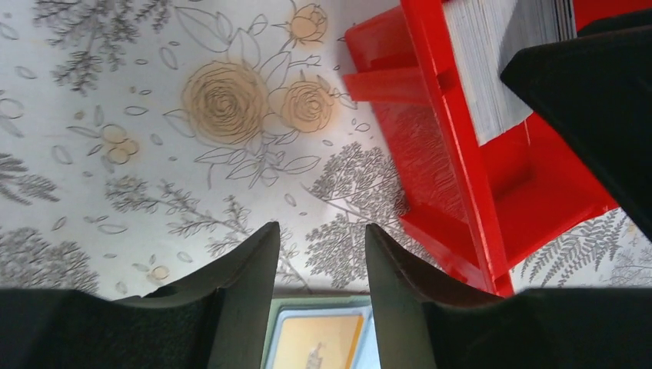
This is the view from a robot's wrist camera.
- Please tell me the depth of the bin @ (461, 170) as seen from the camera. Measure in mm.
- The depth is 118 millimeters.
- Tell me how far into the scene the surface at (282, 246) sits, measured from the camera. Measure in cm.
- It's about 18.8 centimeters away.
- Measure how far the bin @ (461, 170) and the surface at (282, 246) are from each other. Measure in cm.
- My estimate is 10.9 centimeters.
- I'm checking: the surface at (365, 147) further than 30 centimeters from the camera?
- nope
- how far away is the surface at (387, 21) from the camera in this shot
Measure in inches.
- 5.1 inches, roughly.
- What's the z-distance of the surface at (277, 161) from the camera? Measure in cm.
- It's roughly 17.4 centimeters from the lens.
